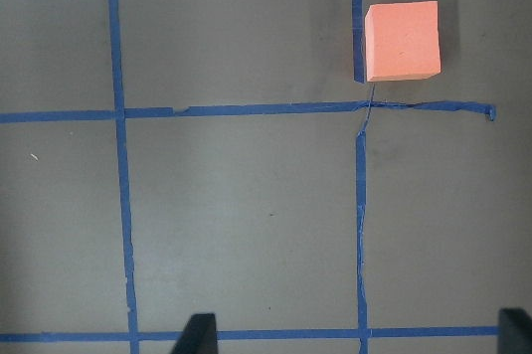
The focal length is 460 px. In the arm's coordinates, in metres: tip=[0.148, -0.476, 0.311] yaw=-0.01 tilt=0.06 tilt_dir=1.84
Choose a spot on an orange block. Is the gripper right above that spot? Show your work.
Orange block: pixel (401, 40)
Spot straight below the gripper: (340, 198)
Error right in the picture ~ 0.055 m
Error up in the picture ~ 0.147 m
Picture right, in the arm's axes = (cos(yaw), sin(yaw)) = (cos(-0.01), sin(-0.01)) = (1.000, -0.010)
Picture up, in the arm's axes = (-sin(yaw), cos(yaw)) = (0.010, 1.000)
Move = error right * picture right + error up * picture up = 0.055 * (1.000, -0.010) + 0.147 * (0.010, 1.000) = (0.056, 0.146) m
New position = tip + move = (0.148, -0.476) + (0.056, 0.146) = (0.204, -0.330) m
Length of the move = sqrt(0.056**2 + 0.146**2) = 0.156 m
Lined up (within 0.02 m)? 0.156 >= 0.02, so no
